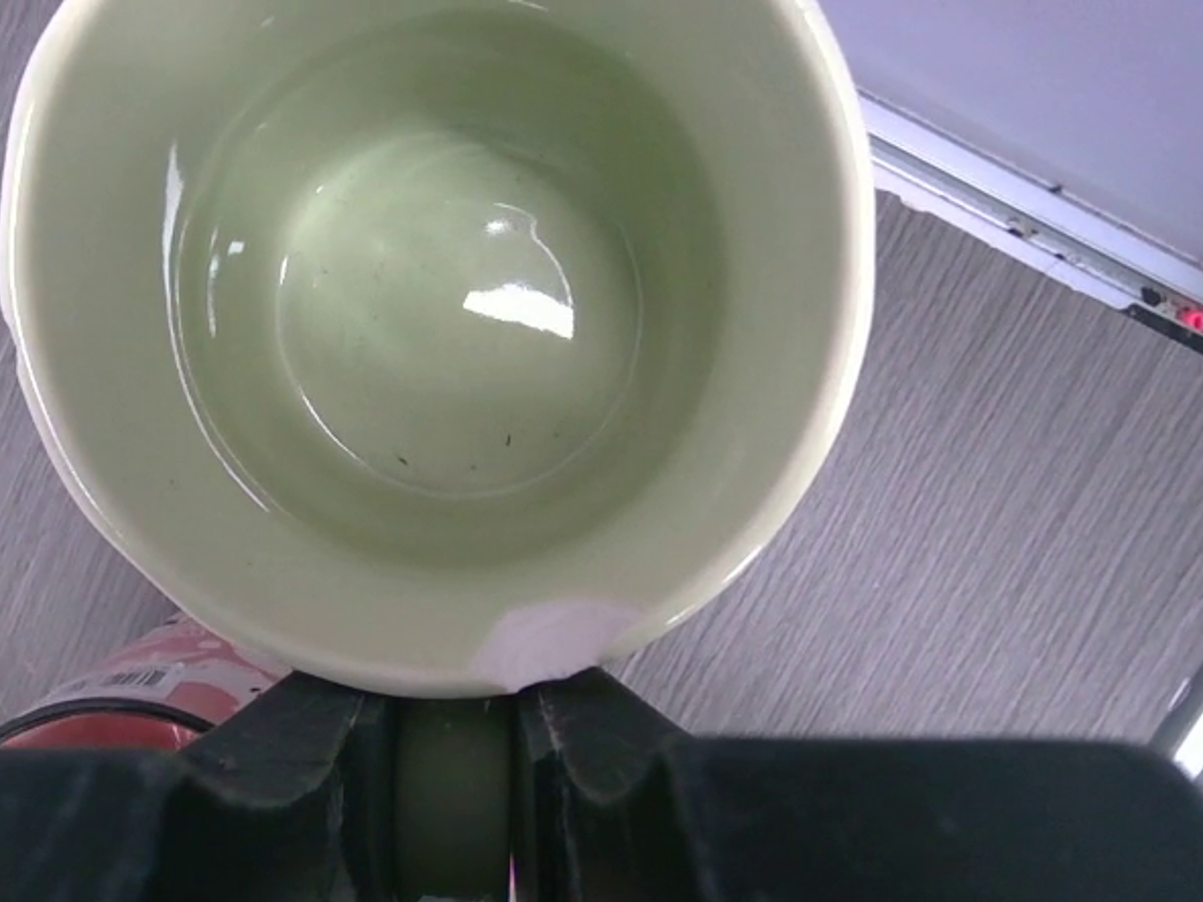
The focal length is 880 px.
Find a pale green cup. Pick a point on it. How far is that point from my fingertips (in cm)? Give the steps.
Where the fingertips would meet: pixel (457, 605), depth ≈ 14.9 cm
Pale green cup: pixel (439, 244), depth ≈ 13.3 cm
Forward = object depth − fingertip depth = 13.3 − 14.9 = -1.6 cm
Right of the fingertips ≈ -0.2 cm
Down from the fingertips ≈ -5.6 cm
Distance = √(forward² + right² + down²) = √((-1.6)² + (-0.2)² + (-5.6)²) = 5.8 cm
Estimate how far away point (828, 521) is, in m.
0.270
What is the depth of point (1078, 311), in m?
0.258
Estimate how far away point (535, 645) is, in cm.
10.3
